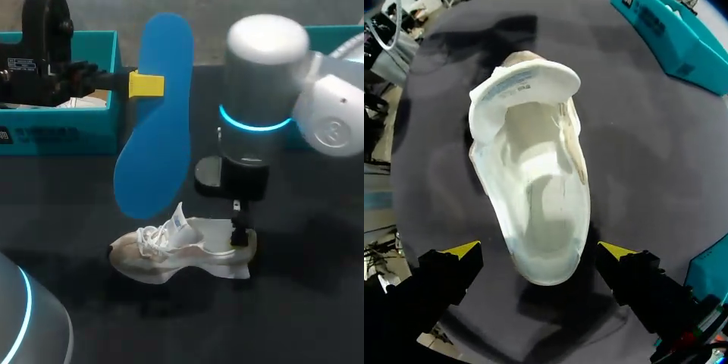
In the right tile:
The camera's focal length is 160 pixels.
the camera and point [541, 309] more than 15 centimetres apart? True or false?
True.

